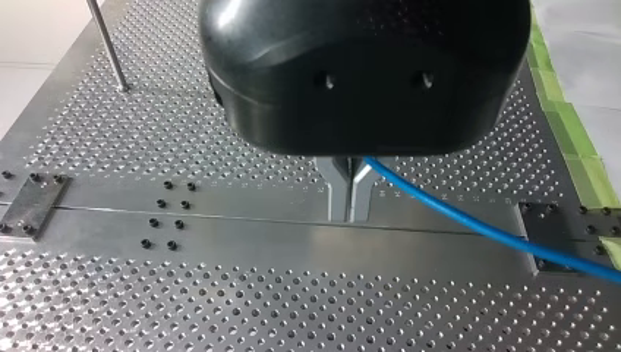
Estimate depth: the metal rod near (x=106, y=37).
About 63.7 cm
